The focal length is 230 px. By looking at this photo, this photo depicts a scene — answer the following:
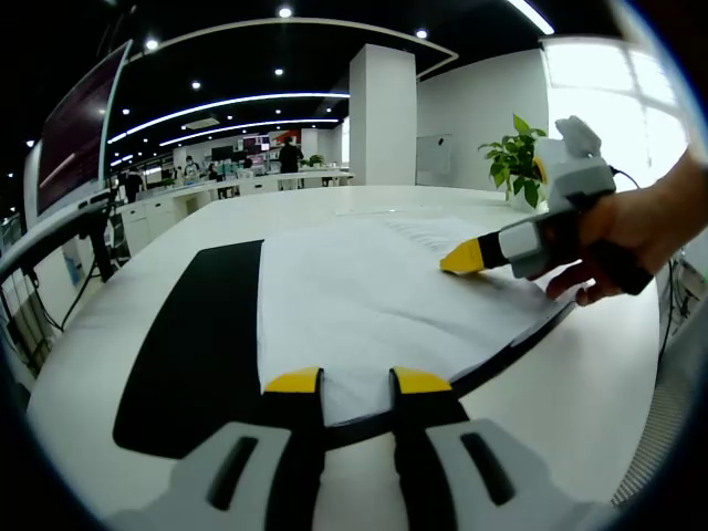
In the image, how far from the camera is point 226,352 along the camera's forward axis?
13.2cm

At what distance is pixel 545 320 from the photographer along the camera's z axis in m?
0.145

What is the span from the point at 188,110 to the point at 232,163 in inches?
71.03

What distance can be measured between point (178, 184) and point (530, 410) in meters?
6.363

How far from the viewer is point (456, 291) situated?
18.7cm

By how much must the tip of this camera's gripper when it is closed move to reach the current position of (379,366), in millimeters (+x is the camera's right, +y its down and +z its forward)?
(10, 0, 9)

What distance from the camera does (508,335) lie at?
0.433ft

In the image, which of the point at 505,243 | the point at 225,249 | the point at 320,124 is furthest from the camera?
the point at 320,124

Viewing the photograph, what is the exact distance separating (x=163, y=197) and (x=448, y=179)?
363.9cm

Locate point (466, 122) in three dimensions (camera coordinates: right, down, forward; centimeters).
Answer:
(151.6, -197.6, 251.5)

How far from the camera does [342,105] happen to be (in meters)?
5.402

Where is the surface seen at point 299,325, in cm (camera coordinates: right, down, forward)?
(-4.1, 4.3, 16.0)

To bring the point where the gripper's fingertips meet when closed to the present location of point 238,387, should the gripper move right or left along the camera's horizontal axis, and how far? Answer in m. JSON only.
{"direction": "left", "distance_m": 0.071}

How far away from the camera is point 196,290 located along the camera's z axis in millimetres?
204

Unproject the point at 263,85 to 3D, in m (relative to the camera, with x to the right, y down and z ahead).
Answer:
(-1.922, -3.718, 3.472)

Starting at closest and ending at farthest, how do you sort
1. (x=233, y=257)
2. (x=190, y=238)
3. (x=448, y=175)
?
(x=233, y=257), (x=190, y=238), (x=448, y=175)

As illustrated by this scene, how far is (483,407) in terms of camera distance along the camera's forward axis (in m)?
0.095

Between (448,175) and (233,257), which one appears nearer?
(233,257)

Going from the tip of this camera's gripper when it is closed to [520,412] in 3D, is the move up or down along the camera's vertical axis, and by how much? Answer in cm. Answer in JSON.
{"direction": "down", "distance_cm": 2.3}

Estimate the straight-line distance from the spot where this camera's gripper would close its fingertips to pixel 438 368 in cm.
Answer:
4.4

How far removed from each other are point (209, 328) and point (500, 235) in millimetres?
238

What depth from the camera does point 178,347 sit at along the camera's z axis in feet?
0.420

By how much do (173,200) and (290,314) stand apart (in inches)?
98.23

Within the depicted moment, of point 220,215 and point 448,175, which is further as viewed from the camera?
point 448,175

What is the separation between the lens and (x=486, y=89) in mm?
2025

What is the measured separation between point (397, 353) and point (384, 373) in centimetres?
1.7

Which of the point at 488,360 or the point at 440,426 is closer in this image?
the point at 440,426
